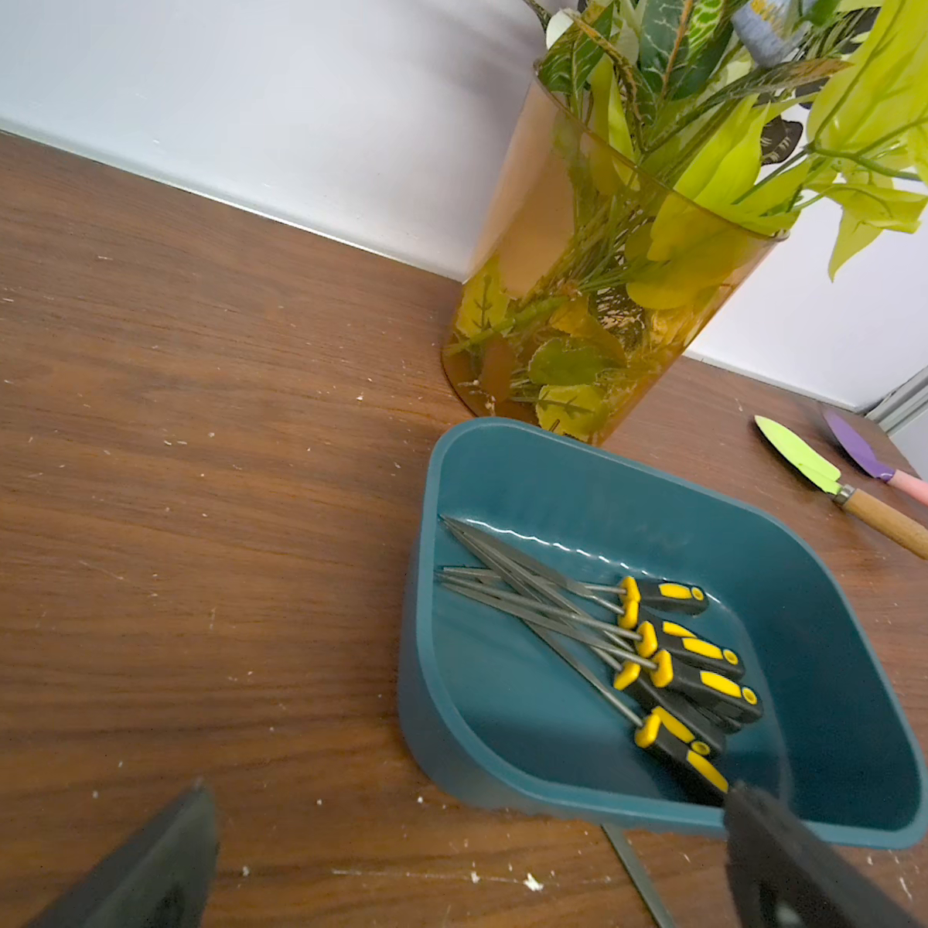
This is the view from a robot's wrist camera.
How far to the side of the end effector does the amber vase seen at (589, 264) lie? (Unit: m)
For the fingers to line up with the amber vase seen at (589, 264), the hand should shift 0.071 m to the right.
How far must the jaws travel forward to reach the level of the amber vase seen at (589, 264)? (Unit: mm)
Along the gripper's pointing direction, the amber vase seen at (589, 264) lies ahead of the fingertips by 253 mm.
